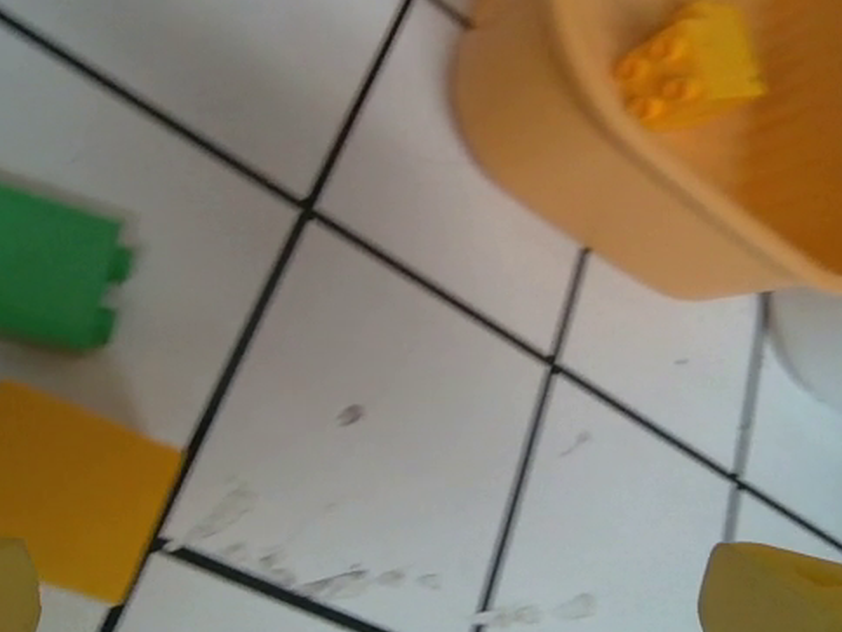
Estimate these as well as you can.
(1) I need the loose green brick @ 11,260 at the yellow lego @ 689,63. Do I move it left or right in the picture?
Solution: Right
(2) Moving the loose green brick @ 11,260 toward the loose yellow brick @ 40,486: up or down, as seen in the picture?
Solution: Down
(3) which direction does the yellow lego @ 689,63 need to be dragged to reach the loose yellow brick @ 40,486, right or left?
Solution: Left
